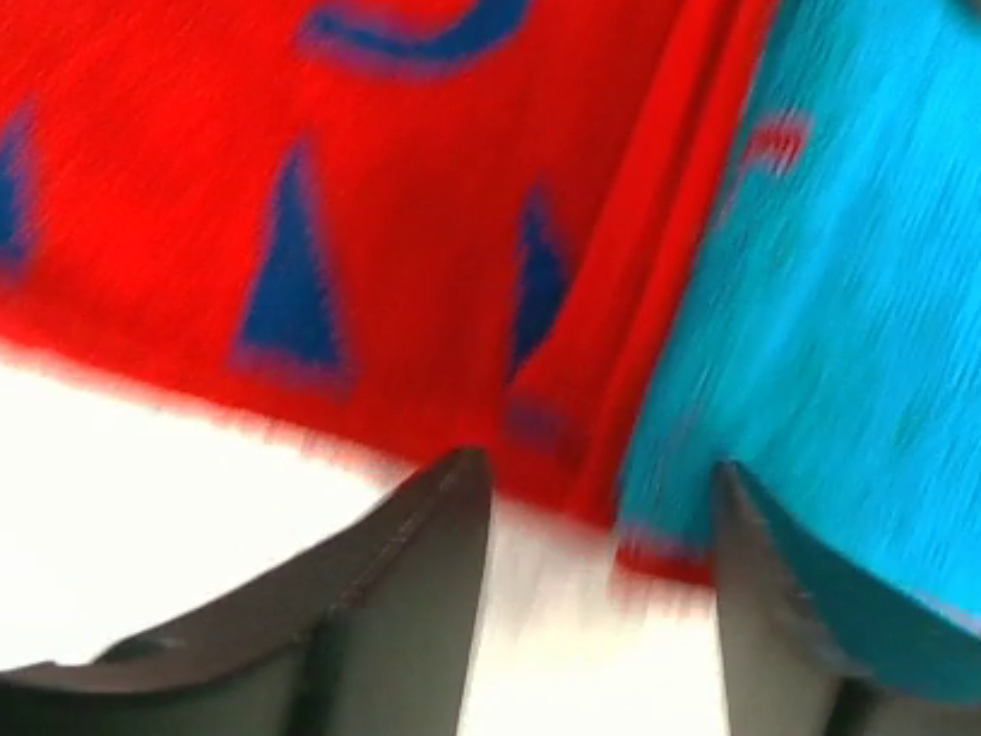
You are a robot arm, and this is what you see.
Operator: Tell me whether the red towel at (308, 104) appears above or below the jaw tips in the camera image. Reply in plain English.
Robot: The red towel at (308, 104) appears above the jaw tips in the camera image.
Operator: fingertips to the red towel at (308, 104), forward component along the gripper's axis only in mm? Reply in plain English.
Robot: Estimated 45 mm.
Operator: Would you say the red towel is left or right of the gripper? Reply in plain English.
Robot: Left!
